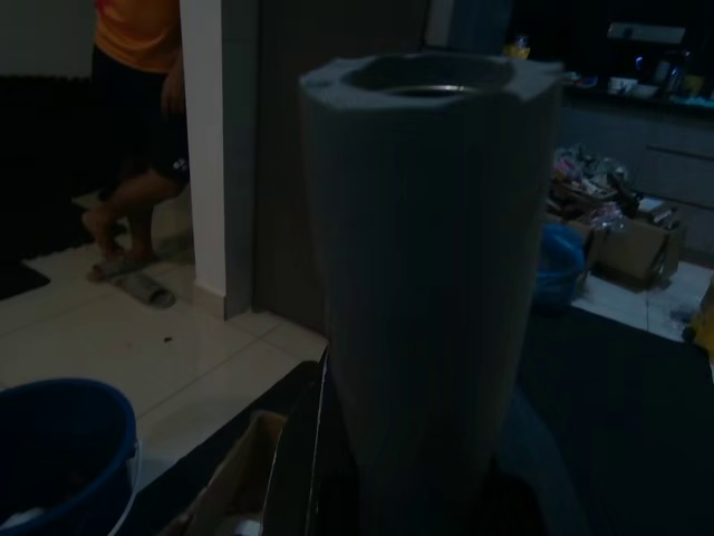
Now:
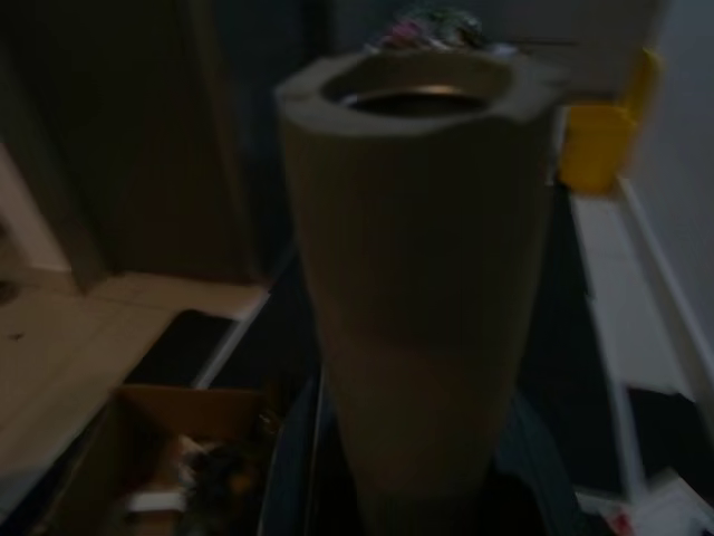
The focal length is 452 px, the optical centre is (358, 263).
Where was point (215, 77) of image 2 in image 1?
hidden
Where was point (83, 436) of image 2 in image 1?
[207, 446]
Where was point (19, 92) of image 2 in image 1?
[249, 147]
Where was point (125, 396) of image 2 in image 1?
[263, 423]
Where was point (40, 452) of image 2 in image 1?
[170, 448]
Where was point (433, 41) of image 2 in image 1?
[583, 180]
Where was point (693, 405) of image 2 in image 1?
out of view
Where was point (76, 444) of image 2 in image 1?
[200, 452]
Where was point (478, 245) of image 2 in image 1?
on the gripper
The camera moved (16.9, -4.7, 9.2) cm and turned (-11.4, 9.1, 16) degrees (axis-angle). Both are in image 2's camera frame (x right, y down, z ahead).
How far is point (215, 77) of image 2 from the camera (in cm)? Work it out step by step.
In image 1: hidden, so can't triangulate
Depth by eye ≈ 92.3 cm
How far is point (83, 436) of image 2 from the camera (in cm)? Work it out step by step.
In image 1: (207, 446)
Lens distortion: small
Without the rotation = (207, 446) rotated by (11.4, -9.1, -16) degrees = (182, 399)
Disparity in x = 182 - 83 = 99 px
Pixels from centre = 182 - 358 = -176 px
Depth = (focal length * move right - pixels from centre * move ahead) / disparity = (452 * 16.9 - (-176) * 9.2) / 99 = (7638.8 - (-1619.2)) / 99 = 9258 / 99 = 93.5 cm
